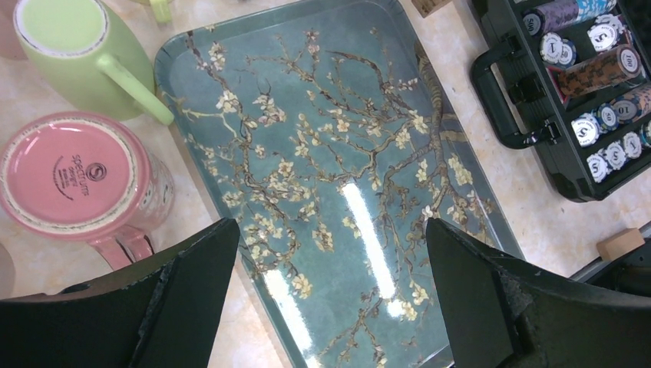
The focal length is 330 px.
Q1. Is the mug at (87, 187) inside a full-height crop that spans from the image's right edge to the gripper?
(a) yes
(b) no
A1. (b)

Q2. Moving sideways at a steady speed, the mug would exit the picture quickest by heading which way, left or right?
(a) left
(b) right
A2. (a)

